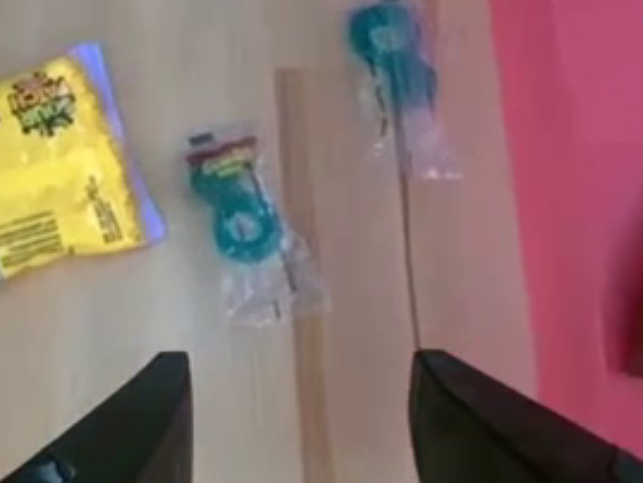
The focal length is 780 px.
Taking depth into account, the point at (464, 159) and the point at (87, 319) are 15.2 centimetres apart.
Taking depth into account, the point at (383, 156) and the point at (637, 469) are 22.7 centimetres apart.
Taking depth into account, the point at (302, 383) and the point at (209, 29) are 13.8 centimetres apart.
